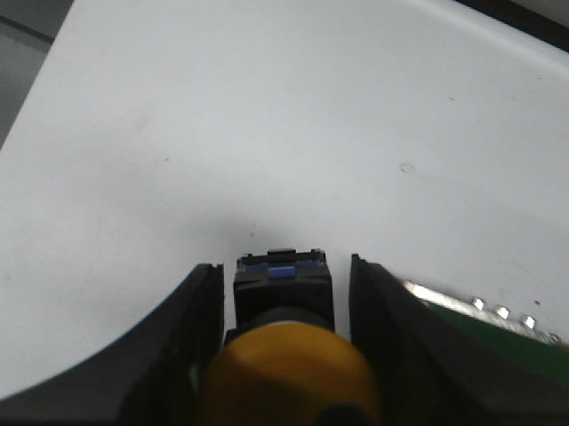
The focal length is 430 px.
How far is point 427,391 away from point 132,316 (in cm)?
22.1

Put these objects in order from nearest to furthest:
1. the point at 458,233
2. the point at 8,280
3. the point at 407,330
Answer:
1. the point at 407,330
2. the point at 8,280
3. the point at 458,233

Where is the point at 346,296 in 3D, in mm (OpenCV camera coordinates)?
(38, 65, 272)

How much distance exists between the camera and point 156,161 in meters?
0.267

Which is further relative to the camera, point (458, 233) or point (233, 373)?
point (458, 233)

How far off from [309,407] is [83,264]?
0.693ft

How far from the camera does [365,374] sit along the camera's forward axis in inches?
3.64

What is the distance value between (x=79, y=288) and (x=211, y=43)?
0.553ft

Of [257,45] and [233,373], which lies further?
[257,45]

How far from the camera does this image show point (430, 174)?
283 mm

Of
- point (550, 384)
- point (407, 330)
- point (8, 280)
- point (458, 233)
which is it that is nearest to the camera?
point (550, 384)

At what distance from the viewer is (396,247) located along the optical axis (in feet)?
0.911

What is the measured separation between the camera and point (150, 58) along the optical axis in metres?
0.270

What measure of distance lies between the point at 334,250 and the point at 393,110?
9.8 cm

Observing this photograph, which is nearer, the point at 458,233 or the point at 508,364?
the point at 508,364

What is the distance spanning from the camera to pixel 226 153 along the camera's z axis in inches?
10.67

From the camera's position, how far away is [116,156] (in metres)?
0.264

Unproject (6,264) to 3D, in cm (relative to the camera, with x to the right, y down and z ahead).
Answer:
(-16.1, 4.1, 25.4)

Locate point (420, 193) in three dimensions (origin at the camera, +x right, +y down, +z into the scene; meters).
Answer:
(0.087, 0.000, 0.282)

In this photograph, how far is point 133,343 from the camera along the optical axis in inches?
3.11

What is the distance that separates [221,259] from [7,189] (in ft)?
0.428

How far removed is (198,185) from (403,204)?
5.12 inches

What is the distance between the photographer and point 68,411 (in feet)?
0.190
